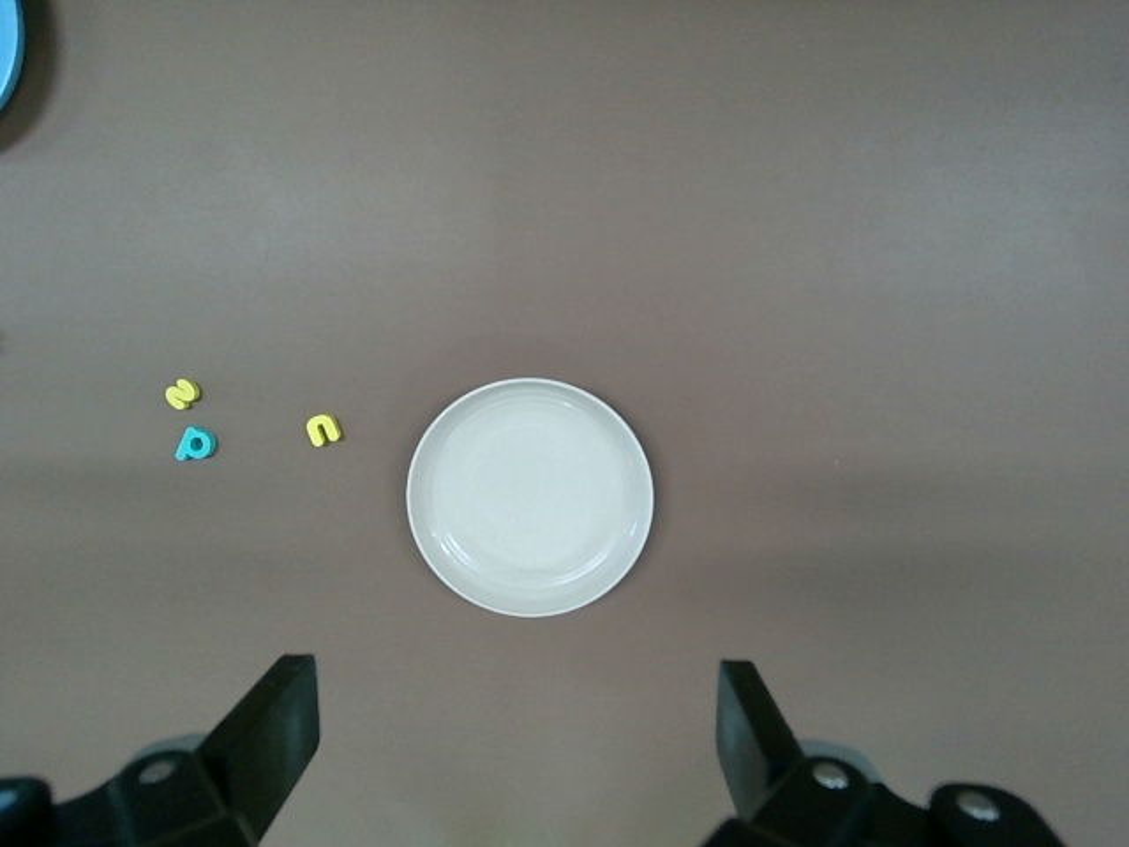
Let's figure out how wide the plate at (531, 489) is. Around 199 millimeters across.
